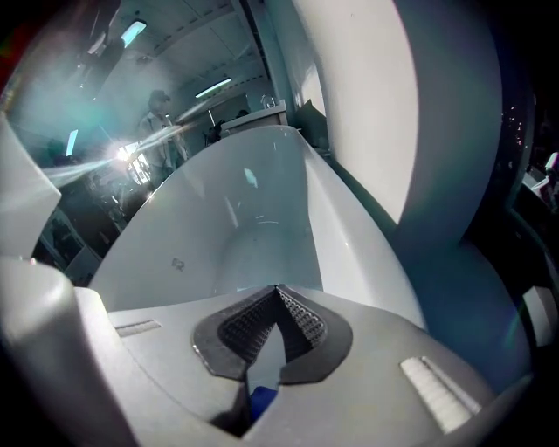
<question>how far is it the surface at 208,259 to the surface at 171,291
Reply in plain English.</question>
<answer>I get 0.235 m.</answer>
<question>How far away from the viewer does the surface at 200,263 sit? Reply in plain English.</question>
<answer>0.537 m from the camera.</answer>
<question>Which is farther away in this picture, the surface at 198,208 or the surface at 171,291? Reply in plain English.</question>
<answer>The surface at 198,208 is farther.</answer>
<question>From the camera's point of view, is the surface at 191,286 or the surface at 270,195 farther away? Reply in plain English.</question>
<answer>Probably the surface at 270,195.</answer>
<question>i need the depth for the surface at 208,259
Reply in plain English.</question>
<answer>0.585 m, roughly.</answer>
<question>Distance between the surface at 238,215 and the surface at 270,195 please
Reply in plain English.</question>
<answer>About 0.230 m apart.</answer>
